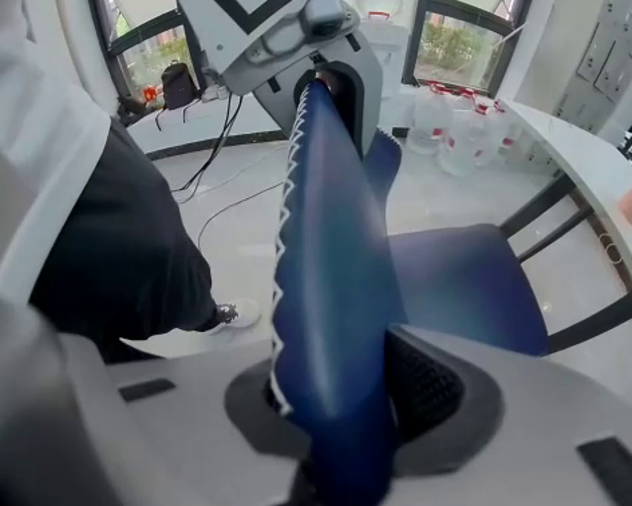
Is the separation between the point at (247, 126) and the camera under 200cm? yes
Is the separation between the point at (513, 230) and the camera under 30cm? no
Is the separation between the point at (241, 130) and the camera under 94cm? no
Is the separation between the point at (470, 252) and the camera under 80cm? yes
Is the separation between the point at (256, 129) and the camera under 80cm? no
